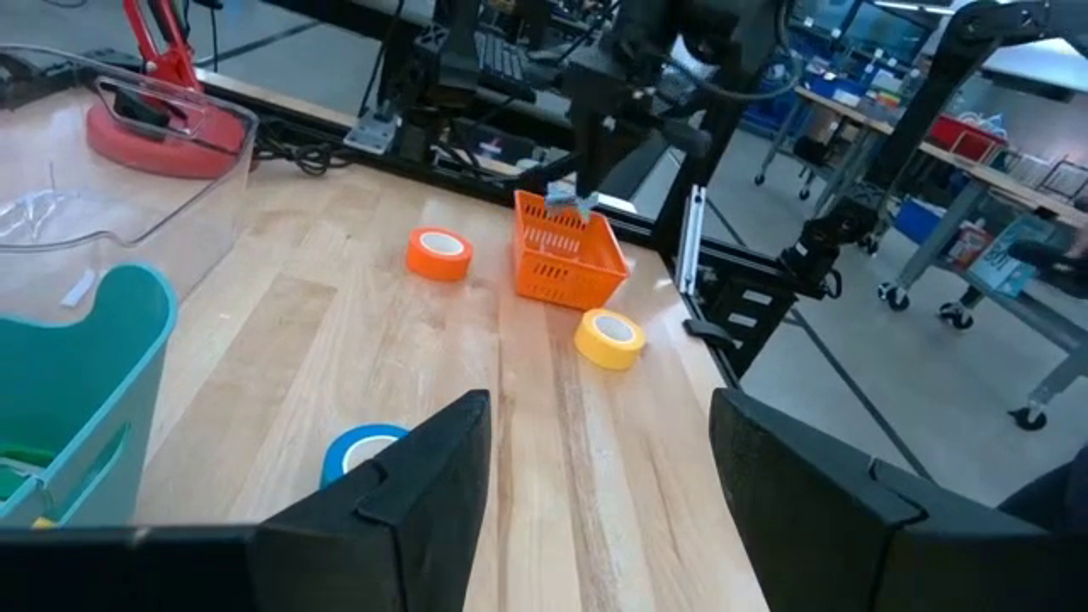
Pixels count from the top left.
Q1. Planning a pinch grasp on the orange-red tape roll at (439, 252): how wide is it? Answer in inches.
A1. I'd say 2.4 inches.

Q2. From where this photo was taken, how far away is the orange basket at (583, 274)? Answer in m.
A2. Its depth is about 0.529 metres.

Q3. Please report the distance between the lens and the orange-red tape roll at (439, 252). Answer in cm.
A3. Roughly 51.0 centimetres.

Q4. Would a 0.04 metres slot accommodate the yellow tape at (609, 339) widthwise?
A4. no

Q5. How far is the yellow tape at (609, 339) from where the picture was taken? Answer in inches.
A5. Approximately 19.0 inches.

